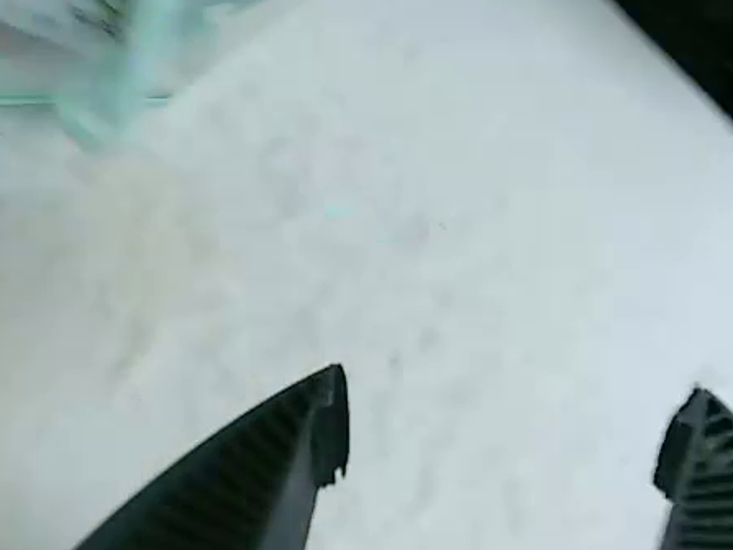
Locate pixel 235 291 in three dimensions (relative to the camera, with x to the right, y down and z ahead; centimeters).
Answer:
(-5.5, 0.7, 31.3)

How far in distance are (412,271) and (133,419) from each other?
142 mm

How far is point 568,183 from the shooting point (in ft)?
1.355

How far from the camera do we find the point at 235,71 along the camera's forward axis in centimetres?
35.3

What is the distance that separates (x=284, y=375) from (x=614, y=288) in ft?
0.641

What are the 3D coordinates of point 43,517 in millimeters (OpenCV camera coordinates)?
(-109, 82, 256)

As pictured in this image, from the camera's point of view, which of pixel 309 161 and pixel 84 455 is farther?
pixel 309 161

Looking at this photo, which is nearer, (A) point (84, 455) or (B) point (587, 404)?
(A) point (84, 455)

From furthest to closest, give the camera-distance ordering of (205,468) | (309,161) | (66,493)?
1. (309,161)
2. (66,493)
3. (205,468)

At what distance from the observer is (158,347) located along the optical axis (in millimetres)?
292

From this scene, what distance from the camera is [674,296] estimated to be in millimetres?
416

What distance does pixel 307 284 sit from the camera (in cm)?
32.7

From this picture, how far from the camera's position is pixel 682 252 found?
43.1 cm

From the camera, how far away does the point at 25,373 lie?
27.0cm

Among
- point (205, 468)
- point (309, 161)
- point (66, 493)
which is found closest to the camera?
point (205, 468)

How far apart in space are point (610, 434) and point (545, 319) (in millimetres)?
65

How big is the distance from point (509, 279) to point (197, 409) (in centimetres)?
16.8

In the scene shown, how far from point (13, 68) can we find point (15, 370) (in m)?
0.128

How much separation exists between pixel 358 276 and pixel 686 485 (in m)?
0.242

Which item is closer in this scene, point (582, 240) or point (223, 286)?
point (223, 286)

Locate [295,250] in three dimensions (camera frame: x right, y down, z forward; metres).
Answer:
(-0.031, -0.011, 0.331)

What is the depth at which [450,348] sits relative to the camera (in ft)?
1.131

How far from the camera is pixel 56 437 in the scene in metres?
0.266
